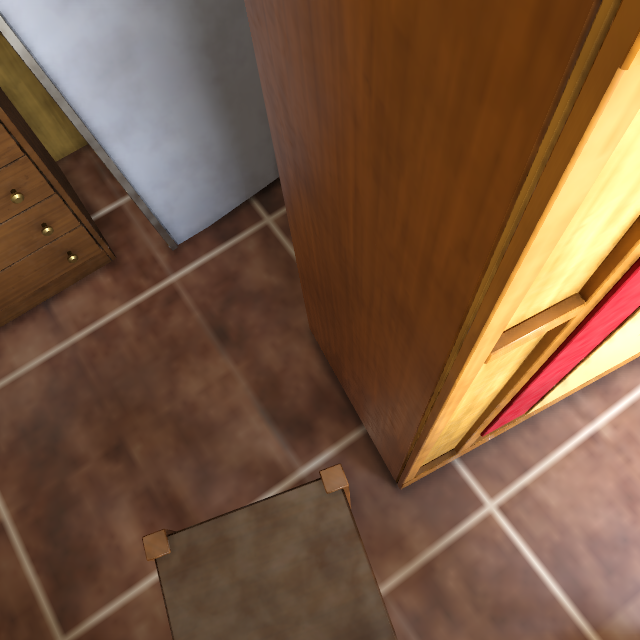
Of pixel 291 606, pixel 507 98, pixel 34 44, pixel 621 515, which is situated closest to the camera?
pixel 507 98

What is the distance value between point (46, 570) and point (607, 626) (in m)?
1.294

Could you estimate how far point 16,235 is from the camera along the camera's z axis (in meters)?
1.437

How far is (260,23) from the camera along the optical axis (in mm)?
673

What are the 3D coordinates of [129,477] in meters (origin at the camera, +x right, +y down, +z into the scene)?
(-0.479, 0.396, 1.505)

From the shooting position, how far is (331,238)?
2.795 feet

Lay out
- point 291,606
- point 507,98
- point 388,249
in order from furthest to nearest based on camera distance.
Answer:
1. point 291,606
2. point 388,249
3. point 507,98

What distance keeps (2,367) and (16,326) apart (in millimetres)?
122

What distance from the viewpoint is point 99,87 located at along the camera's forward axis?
4.467ft

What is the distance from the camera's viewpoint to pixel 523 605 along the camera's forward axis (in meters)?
1.344

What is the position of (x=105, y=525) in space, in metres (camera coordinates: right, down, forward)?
(-0.524, 0.502, 1.463)

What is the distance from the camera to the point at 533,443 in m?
1.479

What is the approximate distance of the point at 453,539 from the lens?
1405 mm

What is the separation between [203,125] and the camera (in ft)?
5.122

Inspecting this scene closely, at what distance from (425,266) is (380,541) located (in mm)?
1041

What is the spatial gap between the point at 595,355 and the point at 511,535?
2.213ft

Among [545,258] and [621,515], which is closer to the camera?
[545,258]

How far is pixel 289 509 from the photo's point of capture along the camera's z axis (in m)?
1.025

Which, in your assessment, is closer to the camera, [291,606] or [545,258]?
[545,258]

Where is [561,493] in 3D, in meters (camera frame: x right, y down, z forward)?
(0.577, 0.414, 1.431)

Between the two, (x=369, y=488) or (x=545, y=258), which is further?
(x=369, y=488)

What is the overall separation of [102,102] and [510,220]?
4.178 feet

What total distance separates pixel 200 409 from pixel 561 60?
141.0 centimetres
